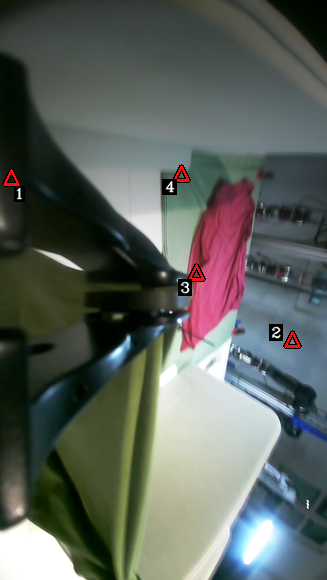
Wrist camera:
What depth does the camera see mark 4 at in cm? Around 74.6 cm
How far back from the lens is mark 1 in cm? Around 3.7 cm
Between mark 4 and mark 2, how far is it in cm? Around 206.3 cm
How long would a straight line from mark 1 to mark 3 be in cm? Around 95.4 cm
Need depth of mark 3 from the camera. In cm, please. Around 97.3 cm
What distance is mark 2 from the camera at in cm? Around 227.2 cm
